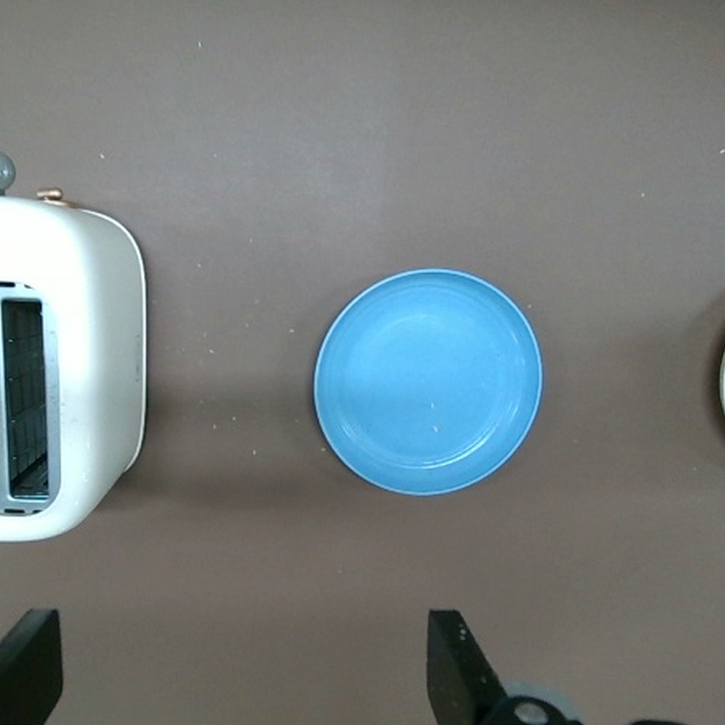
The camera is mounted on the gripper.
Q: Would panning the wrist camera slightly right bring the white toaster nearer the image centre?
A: no
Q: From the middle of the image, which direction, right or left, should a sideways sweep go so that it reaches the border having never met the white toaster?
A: right
